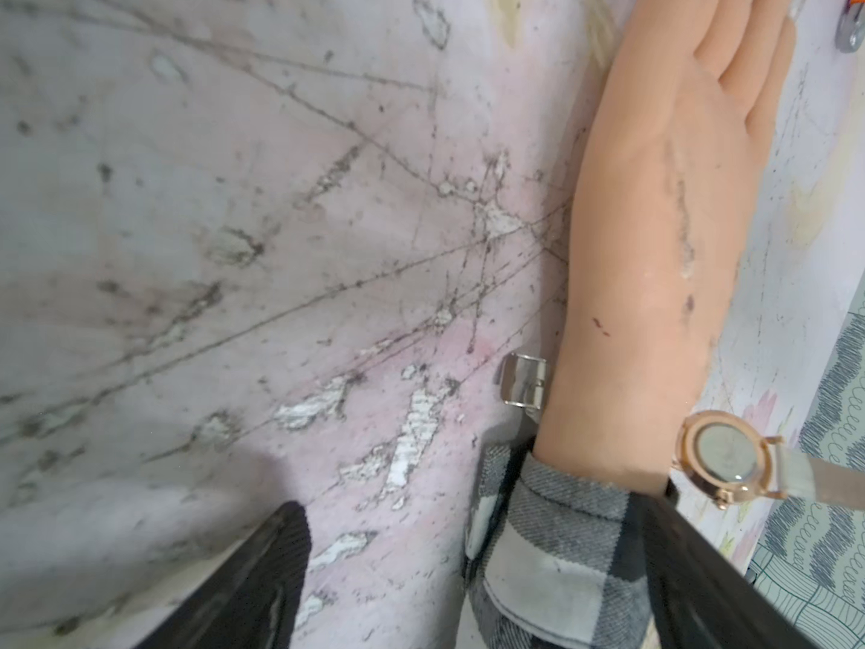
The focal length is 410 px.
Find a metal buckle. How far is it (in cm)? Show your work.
Location: (524, 369)
Endpoints: (518, 406), (528, 355)
Span in the image = √((528 - 518)² + (406 - 355)²) = 52 px
Real span ≈ 1.8 cm
Depth = focal length · real span / span in the image = 410 · 1.8 / 52 = 14.2 cm
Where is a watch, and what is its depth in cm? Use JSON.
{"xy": [742, 465], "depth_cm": 15.0}
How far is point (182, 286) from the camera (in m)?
0.076
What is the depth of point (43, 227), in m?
0.063
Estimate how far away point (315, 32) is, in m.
0.079
